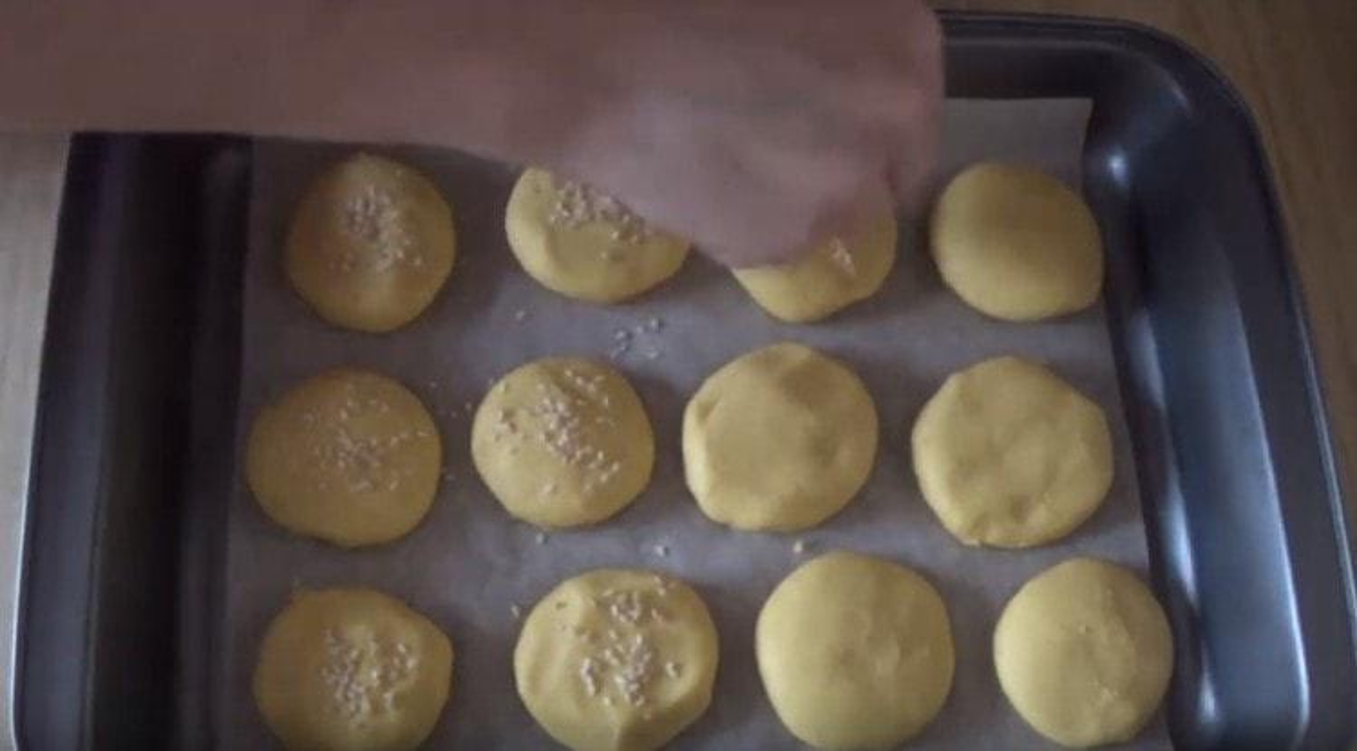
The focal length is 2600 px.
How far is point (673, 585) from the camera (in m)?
0.76
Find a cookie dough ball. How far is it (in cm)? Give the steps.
Pixel: (1012, 455)
Opposite edges: (914, 427), (1111, 482)
Apparent size = √((1111 - 914)² + (482 - 427)²) = 205 px
Physical size ≈ 6.1 cm
Depth = focal length × physical size / apparent size = 2600 × 6.1 / 205 = 77.4 cm
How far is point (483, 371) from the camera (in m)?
0.79
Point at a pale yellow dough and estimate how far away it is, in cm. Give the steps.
Pixel: (344, 458)
Opposite edges: (246, 455), (440, 462)
Apparent size = √((440 - 246)² + (462 - 455)²) = 194 px
Physical size ≈ 5.8 cm
Depth = focal length × physical size / apparent size = 2600 × 5.8 / 194 = 77.7 cm
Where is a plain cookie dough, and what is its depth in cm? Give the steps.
Pixel: (778, 440)
Opposite edges: (690, 489), (865, 389)
Apparent size = √((865 - 690)² + (489 - 389)²) = 202 px
Physical size ≈ 6.0 cm
Depth = focal length × physical size / apparent size = 2600 × 6.0 / 202 = 77.2 cm
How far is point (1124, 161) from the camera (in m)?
0.81
